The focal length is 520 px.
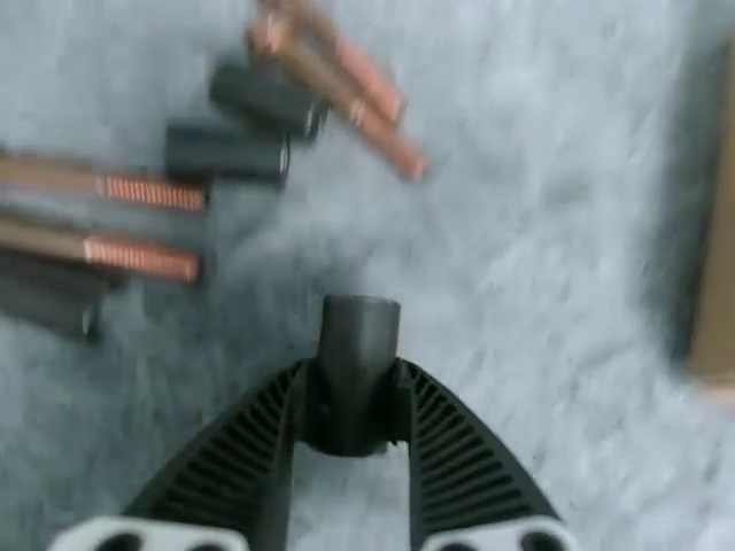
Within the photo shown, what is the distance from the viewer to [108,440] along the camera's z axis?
0.428 feet

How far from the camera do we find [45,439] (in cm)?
12.9

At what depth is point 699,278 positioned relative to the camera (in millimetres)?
166

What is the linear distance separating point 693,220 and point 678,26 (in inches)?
3.47

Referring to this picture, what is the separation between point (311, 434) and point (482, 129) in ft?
0.377

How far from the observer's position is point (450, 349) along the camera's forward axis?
0.148 metres

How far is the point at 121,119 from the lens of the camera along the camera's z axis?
161 mm

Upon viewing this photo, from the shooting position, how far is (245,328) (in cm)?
14.3

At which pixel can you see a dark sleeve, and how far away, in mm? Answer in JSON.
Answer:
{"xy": [358, 328], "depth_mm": 117}

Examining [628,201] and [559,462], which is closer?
[559,462]

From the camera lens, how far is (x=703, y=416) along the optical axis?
0.495 ft

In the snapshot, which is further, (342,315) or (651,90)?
(651,90)

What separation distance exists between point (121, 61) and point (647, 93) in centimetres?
18.3

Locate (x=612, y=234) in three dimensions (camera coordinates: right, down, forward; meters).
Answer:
(0.074, -0.013, 0.167)

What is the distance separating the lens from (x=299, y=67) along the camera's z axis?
166 millimetres

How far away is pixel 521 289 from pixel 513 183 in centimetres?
3.7

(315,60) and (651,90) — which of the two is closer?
(315,60)

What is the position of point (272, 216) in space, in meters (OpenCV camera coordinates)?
(-0.033, -0.018, 0.156)
